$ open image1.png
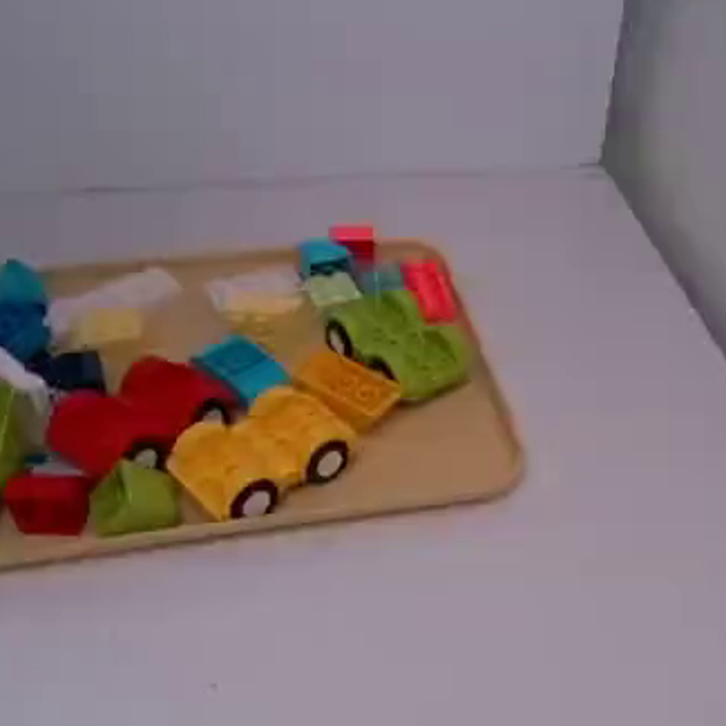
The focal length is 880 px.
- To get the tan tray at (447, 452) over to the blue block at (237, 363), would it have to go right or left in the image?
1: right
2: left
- 2
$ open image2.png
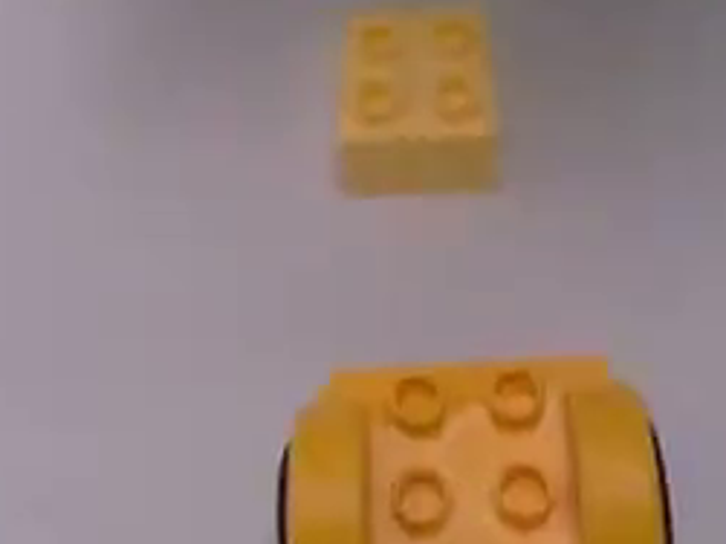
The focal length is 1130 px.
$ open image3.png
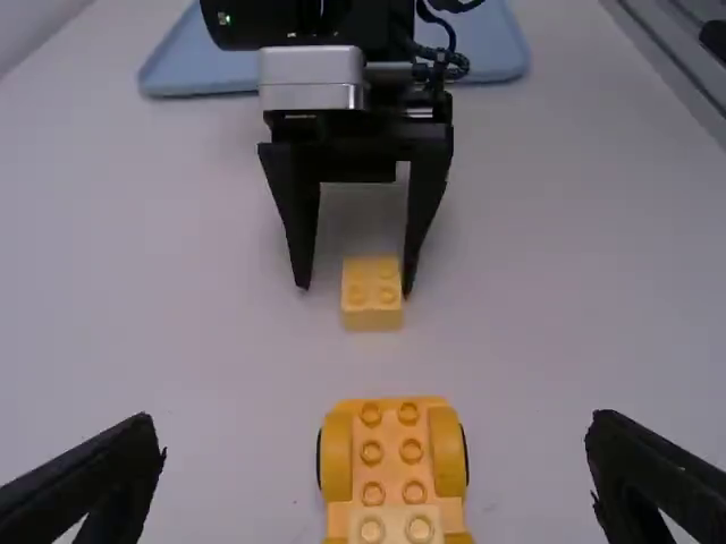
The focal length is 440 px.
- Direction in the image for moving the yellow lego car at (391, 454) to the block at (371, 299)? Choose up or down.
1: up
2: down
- 1
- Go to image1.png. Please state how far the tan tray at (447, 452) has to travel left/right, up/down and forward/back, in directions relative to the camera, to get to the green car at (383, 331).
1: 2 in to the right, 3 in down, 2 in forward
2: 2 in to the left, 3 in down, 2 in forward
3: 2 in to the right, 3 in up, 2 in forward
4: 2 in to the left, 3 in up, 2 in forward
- 4
